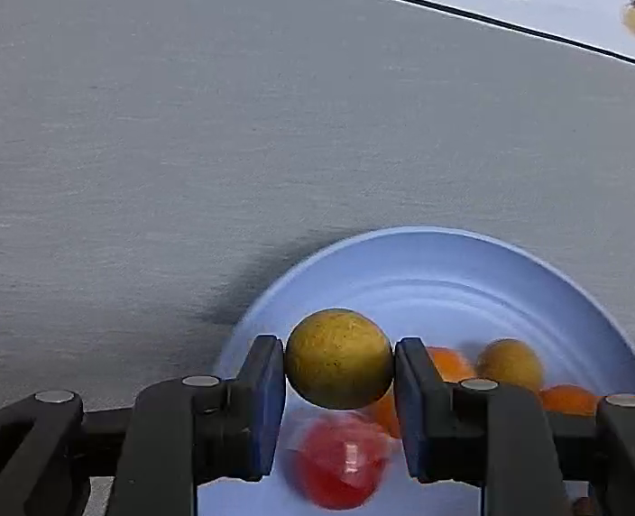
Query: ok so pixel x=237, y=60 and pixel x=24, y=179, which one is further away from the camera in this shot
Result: Pixel x=237, y=60
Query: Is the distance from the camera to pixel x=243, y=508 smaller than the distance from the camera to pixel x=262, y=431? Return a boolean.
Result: False
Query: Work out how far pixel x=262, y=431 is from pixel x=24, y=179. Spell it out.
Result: Eighteen centimetres
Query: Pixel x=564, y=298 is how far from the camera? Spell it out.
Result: Twenty-eight centimetres
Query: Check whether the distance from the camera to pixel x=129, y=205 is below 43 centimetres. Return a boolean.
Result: True
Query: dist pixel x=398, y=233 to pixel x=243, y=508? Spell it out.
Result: Twelve centimetres
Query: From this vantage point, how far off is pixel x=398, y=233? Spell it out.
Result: Twenty-six centimetres
